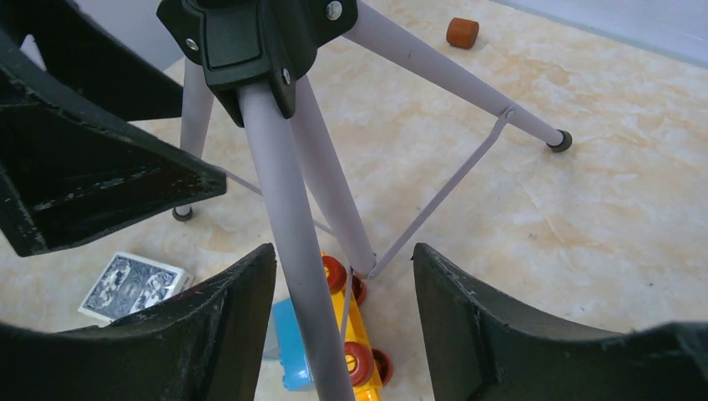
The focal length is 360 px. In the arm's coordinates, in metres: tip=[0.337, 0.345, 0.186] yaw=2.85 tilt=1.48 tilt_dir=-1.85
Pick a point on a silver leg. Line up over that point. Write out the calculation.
Silver leg: pixel (269, 131)
Going straight down, the gripper lands at: (344, 252)
Offset right in the image ≈ -0.009 m
Offset up in the image ≈ 0.005 m
Image right, in the arm's axes = (cos(yaw), sin(yaw)) = (cos(2.85), sin(2.85)) = (-0.958, 0.287)
Image up, in the arm's axes = (-sin(yaw), cos(yaw)) = (-0.287, -0.958)
Move = offset right × image right + offset up × image up = -0.009 × (-0.958, 0.287) + 0.005 × (-0.287, -0.958) = (0.007, -0.007) m
Target = tip + move = (0.337, 0.345) + (0.007, -0.007) = (0.344, 0.338) m
Distance to move = √(0.007² + (-0.007)²) = 0.010 m
Lined up before the move (within 0.02 m)? 0.010 < 0.02, so yes
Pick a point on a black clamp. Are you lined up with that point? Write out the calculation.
Black clamp: pixel (254, 39)
Going straight down, the gripper lands at: (344, 252)
Offset right in the image ≈ -0.006 m
Offset up in the image ≈ 0.017 m
Image right, in the arm's axes = (cos(yaw), sin(yaw)) = (cos(2.85), sin(2.85)) = (-0.958, 0.287)
Image up, in the arm's axes = (-sin(yaw), cos(yaw)) = (-0.287, -0.958)
Move = offset right × image right + offset up × image up = -0.006 × (-0.958, 0.287) + 0.017 × (-0.287, -0.958) = (0.001, -0.018) m
Target = tip + move = (0.337, 0.345) + (0.001, -0.018) = (0.338, 0.327) m
Distance to move = √(0.001² + (-0.018)²) = 0.018 m
Lined up (within 0.02 m)? 0.018 < 0.02, so yes
